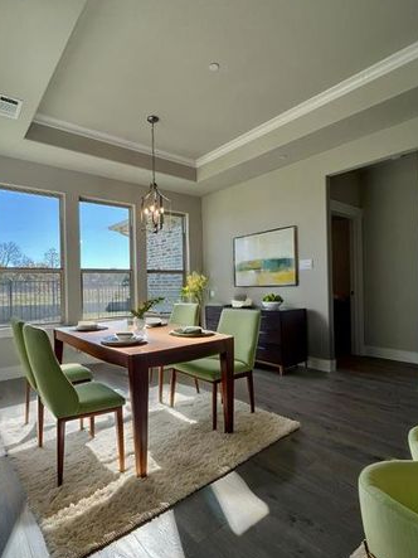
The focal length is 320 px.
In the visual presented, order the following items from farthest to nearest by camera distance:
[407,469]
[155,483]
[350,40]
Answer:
[350,40]
[155,483]
[407,469]

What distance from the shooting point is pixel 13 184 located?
3967mm

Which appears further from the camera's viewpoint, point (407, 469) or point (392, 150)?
point (392, 150)

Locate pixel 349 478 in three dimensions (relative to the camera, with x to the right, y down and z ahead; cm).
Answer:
(81, 116, 189)

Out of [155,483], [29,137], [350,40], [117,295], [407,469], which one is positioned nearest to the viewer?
[407,469]

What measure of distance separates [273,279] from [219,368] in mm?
2443

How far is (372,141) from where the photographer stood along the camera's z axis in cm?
378

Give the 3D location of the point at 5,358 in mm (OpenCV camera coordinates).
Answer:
(-2527, 991, 3831)

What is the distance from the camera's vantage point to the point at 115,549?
1.34 metres

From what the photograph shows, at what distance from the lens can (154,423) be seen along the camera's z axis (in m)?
2.54

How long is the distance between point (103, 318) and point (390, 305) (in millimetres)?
4236

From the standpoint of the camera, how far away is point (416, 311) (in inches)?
181

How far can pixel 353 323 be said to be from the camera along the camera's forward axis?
5.25 metres

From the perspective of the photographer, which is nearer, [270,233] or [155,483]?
[155,483]

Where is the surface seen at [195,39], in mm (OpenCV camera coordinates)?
(-111, -1867, 2566)

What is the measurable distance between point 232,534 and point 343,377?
288cm

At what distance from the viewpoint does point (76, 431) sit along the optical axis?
8.08 feet

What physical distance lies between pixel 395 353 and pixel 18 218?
554 cm

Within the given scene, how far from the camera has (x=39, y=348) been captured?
1723 mm

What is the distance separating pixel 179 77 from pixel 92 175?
7.21 ft

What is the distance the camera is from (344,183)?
16.1ft

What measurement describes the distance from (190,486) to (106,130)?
12.8ft

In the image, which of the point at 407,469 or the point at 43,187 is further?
the point at 43,187
